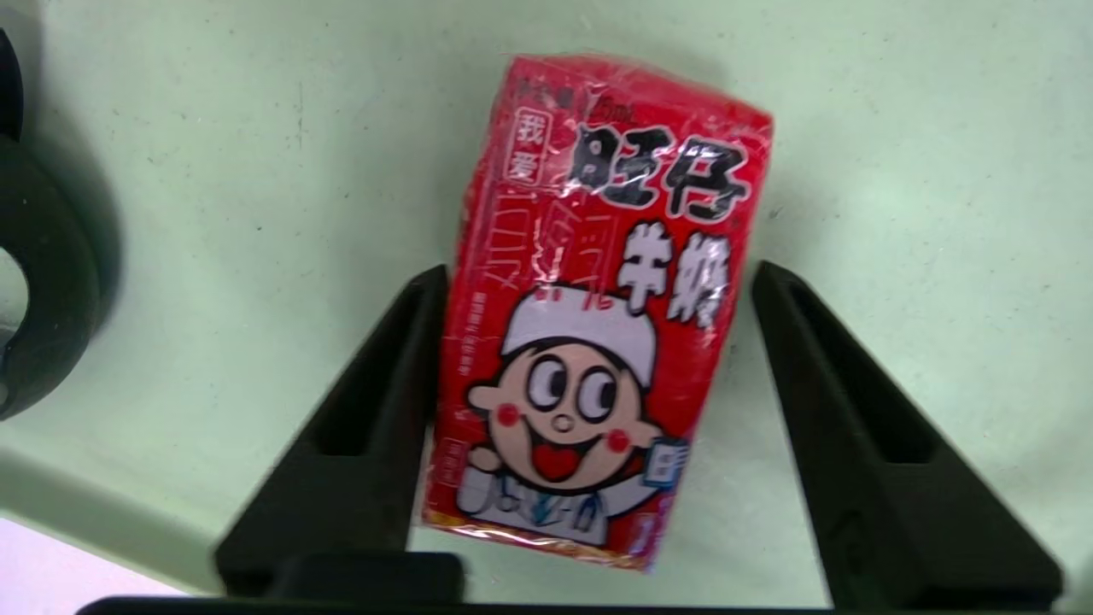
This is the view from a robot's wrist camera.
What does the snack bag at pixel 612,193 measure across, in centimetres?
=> Approx. 4.5 centimetres
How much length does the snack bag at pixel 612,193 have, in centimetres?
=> Approx. 8.3 centimetres
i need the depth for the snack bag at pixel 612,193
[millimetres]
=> Approx. 85 millimetres
